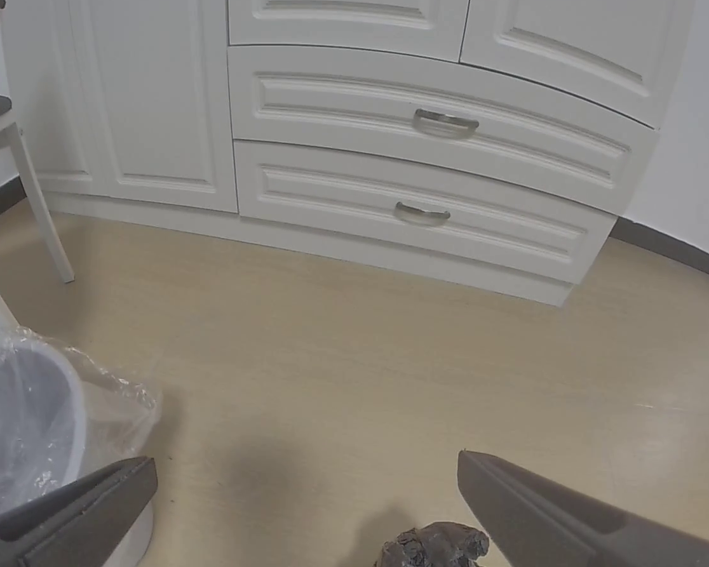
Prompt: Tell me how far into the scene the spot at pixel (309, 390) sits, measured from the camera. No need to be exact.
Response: Looks like 20 inches.

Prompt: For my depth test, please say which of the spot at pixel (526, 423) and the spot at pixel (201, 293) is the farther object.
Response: I'd go with the spot at pixel (201, 293).

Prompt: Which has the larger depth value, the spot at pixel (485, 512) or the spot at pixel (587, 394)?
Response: The spot at pixel (587, 394), it's more distant.

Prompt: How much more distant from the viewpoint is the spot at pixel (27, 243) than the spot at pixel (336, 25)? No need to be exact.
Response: The spot at pixel (27, 243) is farther by 8 inches.

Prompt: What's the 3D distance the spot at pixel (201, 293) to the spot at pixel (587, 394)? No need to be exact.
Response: About 32 inches, straight-line.

